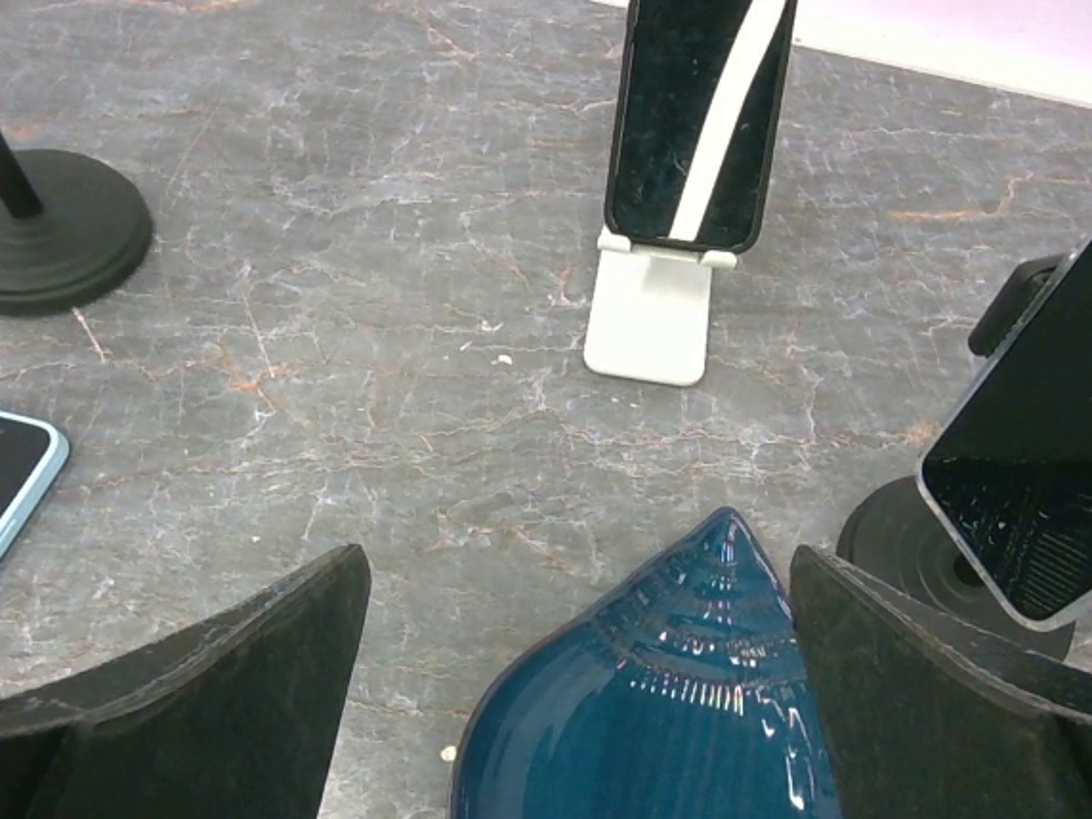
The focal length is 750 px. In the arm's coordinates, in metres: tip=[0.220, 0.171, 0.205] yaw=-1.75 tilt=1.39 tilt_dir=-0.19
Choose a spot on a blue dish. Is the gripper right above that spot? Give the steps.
Blue dish: at (648, 762)
Spot straight below the gripper: (560, 726)
Error right in the picture ≈ 0.036 m
Error up in the picture ≈ -0.012 m
Picture right, in the arm's axes = (cos(yaw), sin(yaw)) = (cos(-1.75), sin(-1.75)) = (-0.178, -0.984)
Picture up, in the arm's axes = (-sin(yaw), cos(yaw)) = (0.984, -0.178)
Move = error right * picture right + error up * picture up = 0.036 * (-0.178, -0.984) + (-0.012) * (0.984, -0.178) = (-0.018, -0.033) m
New position = tip + move = (0.220, 0.171) + (-0.018, -0.033) = (0.202, 0.138) m
Length of the move = sqrt((-0.018)^2 + (-0.033)^2) = 0.038 m
Lined up (within 0.02 m)? 0.038 >= 0.02, so no
